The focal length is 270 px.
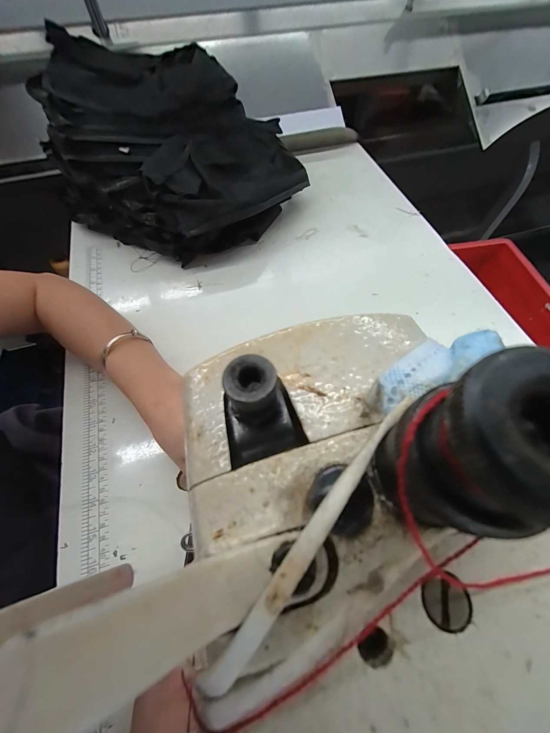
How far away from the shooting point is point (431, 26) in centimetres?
72.5

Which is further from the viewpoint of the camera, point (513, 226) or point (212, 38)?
point (513, 226)

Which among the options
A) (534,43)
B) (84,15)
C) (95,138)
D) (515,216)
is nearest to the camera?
(95,138)

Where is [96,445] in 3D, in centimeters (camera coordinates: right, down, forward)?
(-17.7, 7.9, 27.2)

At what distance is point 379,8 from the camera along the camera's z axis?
683 millimetres

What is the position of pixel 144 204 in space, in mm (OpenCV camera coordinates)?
(-165, -204, 352)

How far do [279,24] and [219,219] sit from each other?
68.7 cm

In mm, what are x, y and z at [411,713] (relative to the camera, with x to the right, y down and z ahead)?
(33, 84, 64)

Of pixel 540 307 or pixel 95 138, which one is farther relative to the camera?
pixel 540 307

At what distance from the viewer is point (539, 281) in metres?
0.78

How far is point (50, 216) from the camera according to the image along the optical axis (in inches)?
17.36

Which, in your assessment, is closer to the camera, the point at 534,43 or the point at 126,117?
the point at 126,117

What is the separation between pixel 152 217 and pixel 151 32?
2.167ft

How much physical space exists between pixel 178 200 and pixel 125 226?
94 mm

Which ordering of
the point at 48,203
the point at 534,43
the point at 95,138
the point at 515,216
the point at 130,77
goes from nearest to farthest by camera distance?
the point at 95,138
the point at 130,77
the point at 48,203
the point at 534,43
the point at 515,216

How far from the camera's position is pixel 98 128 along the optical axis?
34.9 centimetres

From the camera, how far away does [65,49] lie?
378 mm

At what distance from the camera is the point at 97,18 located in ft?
2.17

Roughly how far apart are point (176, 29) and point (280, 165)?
657 mm

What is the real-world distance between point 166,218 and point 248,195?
0.11 metres

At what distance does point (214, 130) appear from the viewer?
0.39 metres

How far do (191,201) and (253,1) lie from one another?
91.8 cm

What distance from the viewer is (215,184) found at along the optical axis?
0.37m
